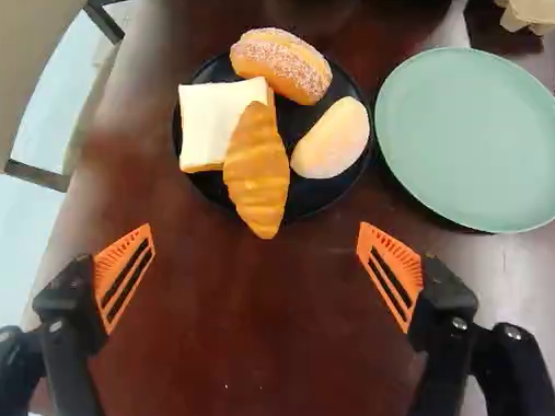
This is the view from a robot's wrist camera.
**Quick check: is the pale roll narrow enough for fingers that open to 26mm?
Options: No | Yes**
No

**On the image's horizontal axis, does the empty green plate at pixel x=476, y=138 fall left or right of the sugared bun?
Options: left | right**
right

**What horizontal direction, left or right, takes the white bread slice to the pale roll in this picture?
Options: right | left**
right

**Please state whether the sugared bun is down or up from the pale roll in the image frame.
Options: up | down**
up

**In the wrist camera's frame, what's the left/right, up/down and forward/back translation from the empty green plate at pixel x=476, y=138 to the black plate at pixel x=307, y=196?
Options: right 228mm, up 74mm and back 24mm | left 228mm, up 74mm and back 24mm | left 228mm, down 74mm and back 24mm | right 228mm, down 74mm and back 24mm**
left 228mm, down 74mm and back 24mm

